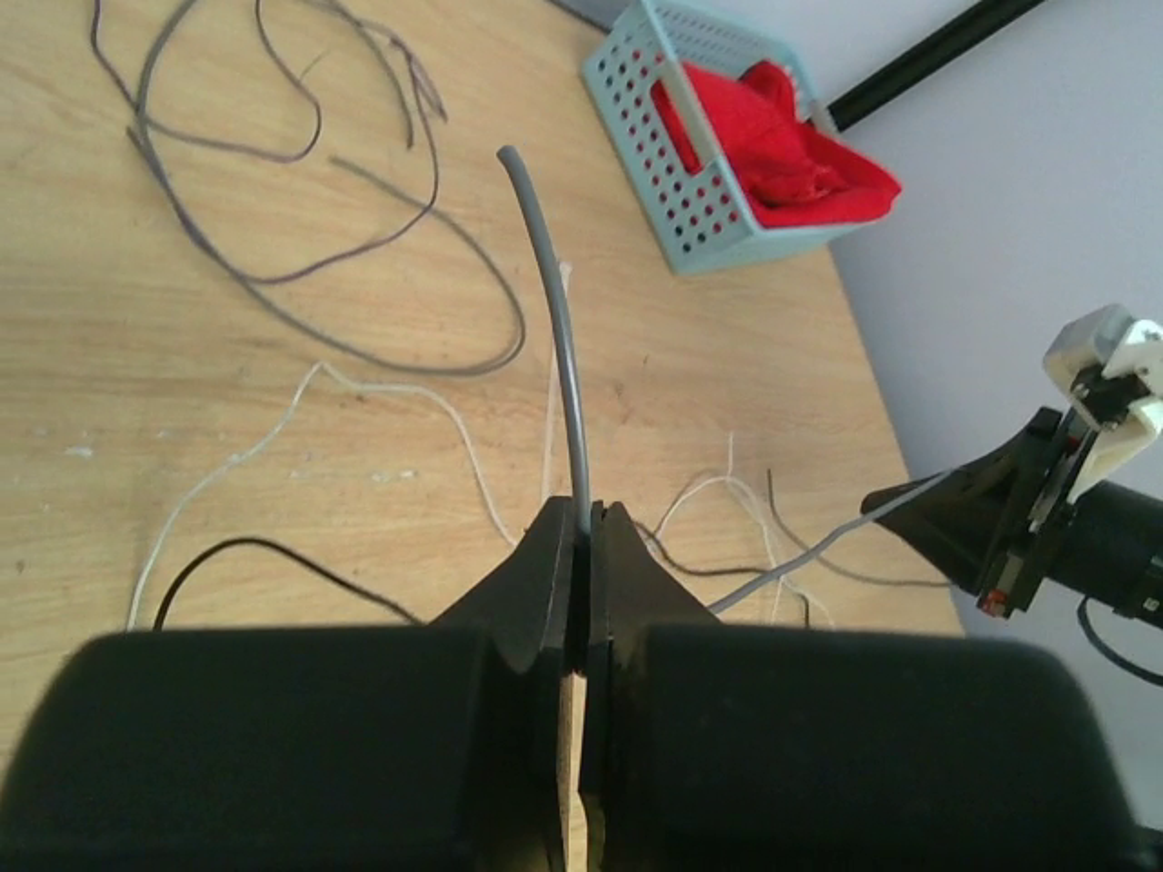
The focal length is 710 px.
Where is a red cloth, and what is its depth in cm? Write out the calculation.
Pixel: (802, 180)
Edge pixels: (688, 64), (849, 222)
Apparent span = sqrt((849 - 688)^2 + (222 - 64)^2) = 226 px
Real span: about 19.2 cm
Depth = focal length * real span / apparent span = 710 * 19.2 / 226 = 60.3 cm
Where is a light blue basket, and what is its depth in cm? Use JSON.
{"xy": [704, 226], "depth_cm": 54.1}
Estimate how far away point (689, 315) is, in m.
0.567
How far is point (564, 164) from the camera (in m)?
0.519
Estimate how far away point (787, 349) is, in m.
0.669
